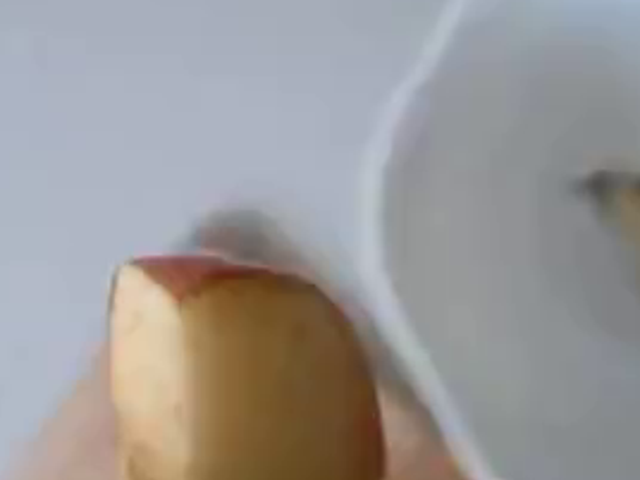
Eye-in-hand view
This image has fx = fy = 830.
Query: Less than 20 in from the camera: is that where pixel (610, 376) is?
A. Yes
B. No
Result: A.
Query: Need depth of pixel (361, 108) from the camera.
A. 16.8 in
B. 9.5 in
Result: B.
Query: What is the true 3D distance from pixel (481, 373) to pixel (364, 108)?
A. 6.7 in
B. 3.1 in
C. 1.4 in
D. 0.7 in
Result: B.
